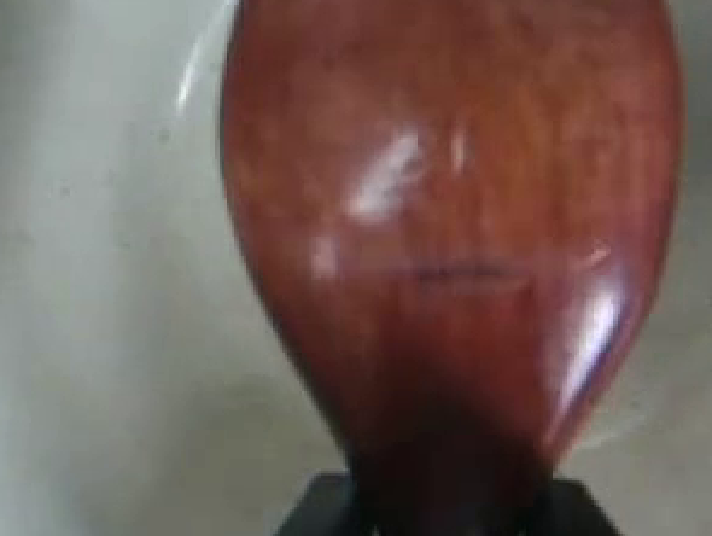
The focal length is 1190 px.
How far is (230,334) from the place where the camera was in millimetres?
171

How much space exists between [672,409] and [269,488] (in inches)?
2.27

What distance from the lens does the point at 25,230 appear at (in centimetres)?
14.8

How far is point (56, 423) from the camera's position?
15.4 cm

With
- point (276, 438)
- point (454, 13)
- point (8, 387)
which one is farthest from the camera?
point (276, 438)

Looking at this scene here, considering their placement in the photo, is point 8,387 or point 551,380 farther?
point 8,387

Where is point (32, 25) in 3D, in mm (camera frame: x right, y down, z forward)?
(-35, -27, 133)

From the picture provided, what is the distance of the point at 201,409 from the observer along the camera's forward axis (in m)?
0.167

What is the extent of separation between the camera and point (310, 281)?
10.7 centimetres

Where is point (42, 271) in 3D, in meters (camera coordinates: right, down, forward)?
(-0.039, 0.000, 0.153)

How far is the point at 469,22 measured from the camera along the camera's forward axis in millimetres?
103

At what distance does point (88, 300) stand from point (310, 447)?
3.8 centimetres

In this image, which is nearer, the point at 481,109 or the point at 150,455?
the point at 481,109

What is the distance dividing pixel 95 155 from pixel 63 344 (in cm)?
2.5

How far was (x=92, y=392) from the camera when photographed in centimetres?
15.9

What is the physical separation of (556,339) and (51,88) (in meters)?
0.071

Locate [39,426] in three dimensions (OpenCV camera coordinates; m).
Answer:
(-0.040, 0.020, 0.152)

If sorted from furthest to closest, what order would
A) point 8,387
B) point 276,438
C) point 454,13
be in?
point 276,438 > point 8,387 > point 454,13

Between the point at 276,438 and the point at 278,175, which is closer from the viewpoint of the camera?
the point at 278,175

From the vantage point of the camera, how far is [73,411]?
15.6 cm

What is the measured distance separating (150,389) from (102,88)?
0.041 metres

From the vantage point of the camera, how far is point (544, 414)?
11.0cm

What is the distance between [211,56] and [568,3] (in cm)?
6.6
